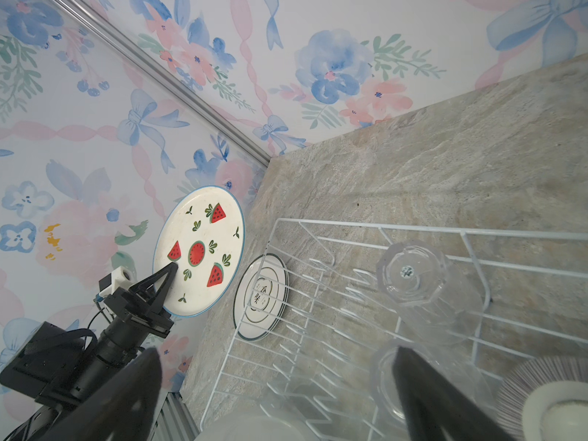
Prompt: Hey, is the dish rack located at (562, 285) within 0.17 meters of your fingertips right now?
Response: No

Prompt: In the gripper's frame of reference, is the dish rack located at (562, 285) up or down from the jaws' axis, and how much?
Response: 0.075 meters down

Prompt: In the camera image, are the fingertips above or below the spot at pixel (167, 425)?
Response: Above

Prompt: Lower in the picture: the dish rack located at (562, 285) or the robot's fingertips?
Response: The robot's fingertips

